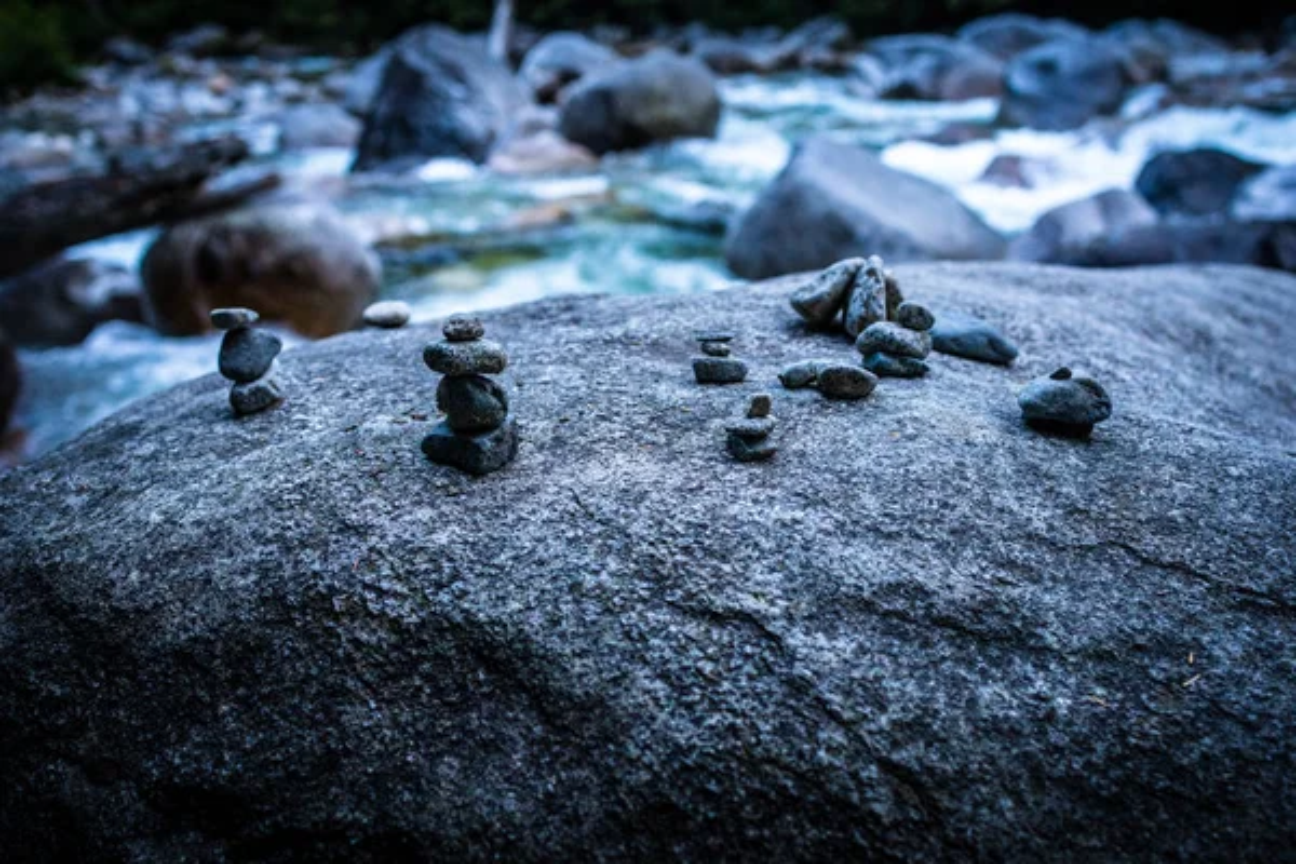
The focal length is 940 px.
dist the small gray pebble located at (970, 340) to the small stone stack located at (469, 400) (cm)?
67.8
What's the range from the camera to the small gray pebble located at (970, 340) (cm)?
122.1
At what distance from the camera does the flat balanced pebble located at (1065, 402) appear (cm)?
99.0
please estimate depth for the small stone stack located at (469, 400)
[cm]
90.3
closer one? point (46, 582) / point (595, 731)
point (595, 731)
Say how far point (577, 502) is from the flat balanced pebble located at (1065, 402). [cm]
52.8
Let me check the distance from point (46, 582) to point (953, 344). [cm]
105.3
